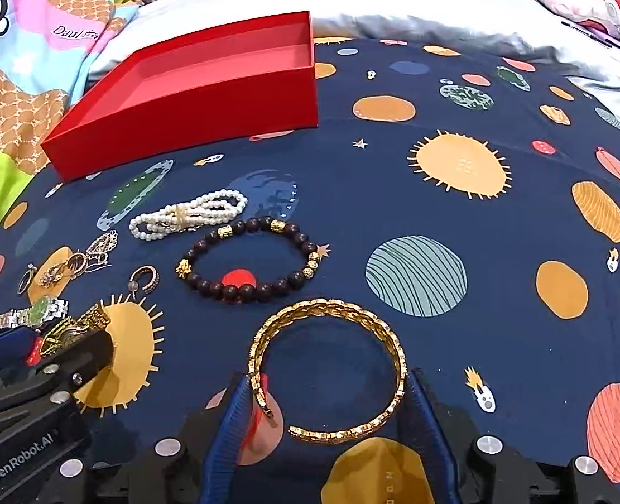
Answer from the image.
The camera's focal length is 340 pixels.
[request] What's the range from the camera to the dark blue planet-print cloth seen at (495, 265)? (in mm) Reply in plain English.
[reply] Close to 156 mm.
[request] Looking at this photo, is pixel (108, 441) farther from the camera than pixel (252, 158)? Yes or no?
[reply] no
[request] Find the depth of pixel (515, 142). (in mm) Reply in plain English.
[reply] About 223 mm.
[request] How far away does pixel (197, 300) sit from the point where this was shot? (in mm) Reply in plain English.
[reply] It's 163 mm away.
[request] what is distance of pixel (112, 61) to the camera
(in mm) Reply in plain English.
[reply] Looks like 418 mm.
